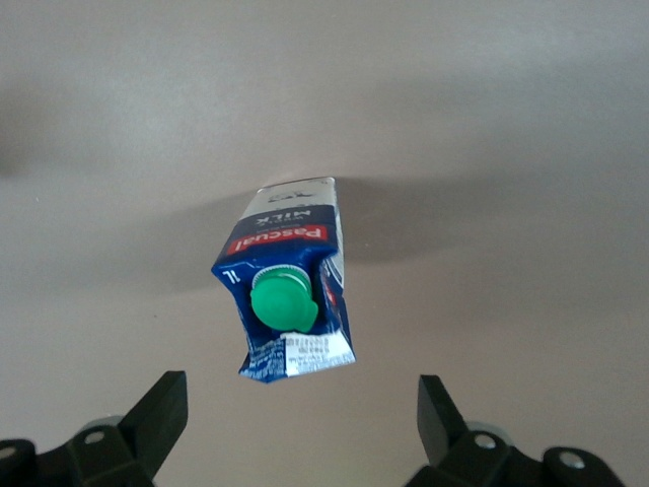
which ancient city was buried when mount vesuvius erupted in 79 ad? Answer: pompeii
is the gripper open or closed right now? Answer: it's open
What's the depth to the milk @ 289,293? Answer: Around 197mm.
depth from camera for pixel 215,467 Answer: Around 497mm.
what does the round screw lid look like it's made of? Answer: green plastic
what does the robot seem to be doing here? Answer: it seems to be lining up its gripper to pick up a milk carton.
